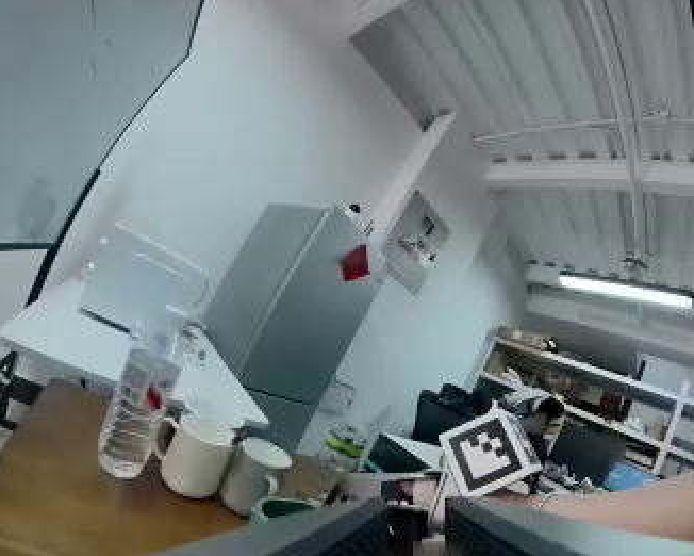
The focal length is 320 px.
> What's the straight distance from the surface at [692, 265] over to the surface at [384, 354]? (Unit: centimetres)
~299.8 cm
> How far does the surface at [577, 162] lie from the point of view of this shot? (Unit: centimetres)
Roughly 214.0 cm.
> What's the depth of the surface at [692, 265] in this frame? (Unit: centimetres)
The camera is 197.8 cm from the surface at [692, 265].
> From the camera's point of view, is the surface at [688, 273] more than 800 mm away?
yes
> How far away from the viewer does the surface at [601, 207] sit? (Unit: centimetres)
Its depth is about 233.4 cm.
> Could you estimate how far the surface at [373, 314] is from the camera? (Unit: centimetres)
Depth: 228.8 cm.
